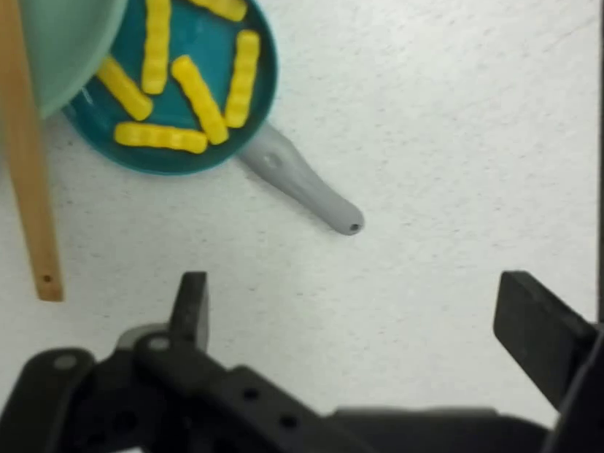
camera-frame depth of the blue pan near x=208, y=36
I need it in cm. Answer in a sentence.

The distance from the camera to the blue pan near x=208, y=36 is 28.3cm.

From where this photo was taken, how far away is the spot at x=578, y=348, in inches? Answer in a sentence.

The spot at x=578, y=348 has a depth from the camera of 5.0in.

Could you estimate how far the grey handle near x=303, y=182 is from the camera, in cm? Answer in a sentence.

The grey handle near x=303, y=182 lies at roughly 31.7cm from the camera.

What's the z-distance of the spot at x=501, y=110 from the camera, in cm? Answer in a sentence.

The distance from the camera to the spot at x=501, y=110 is 34.5cm.

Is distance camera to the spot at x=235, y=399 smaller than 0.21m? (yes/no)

Yes

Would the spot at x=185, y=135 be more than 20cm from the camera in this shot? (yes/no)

Yes

